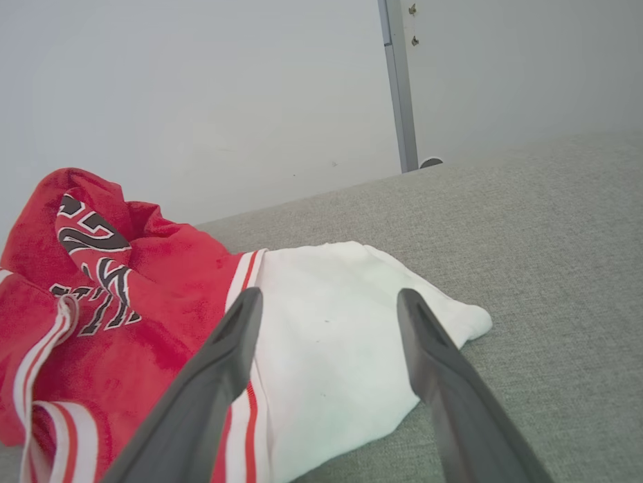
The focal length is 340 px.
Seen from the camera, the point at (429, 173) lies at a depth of 0.336m.
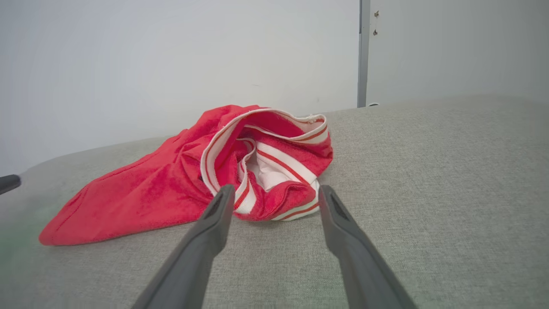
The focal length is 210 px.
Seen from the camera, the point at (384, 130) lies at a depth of 0.281m.
